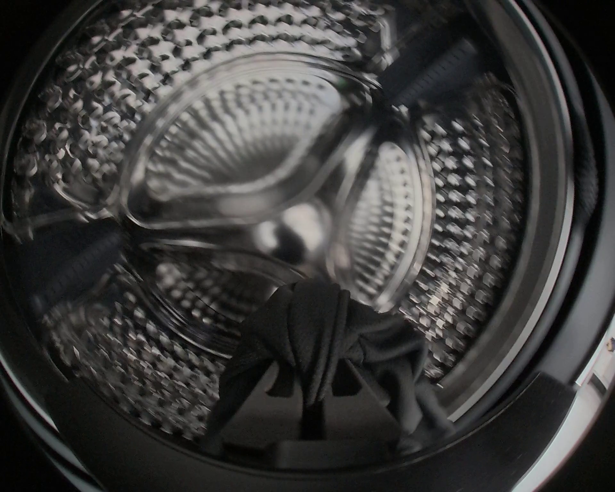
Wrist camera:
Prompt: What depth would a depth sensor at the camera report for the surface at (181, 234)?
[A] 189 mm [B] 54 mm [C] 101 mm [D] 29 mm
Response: A

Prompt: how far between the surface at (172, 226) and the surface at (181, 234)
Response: 17 mm

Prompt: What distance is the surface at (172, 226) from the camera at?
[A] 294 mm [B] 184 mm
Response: B

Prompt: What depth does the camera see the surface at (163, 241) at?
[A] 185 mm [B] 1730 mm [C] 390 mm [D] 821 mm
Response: A

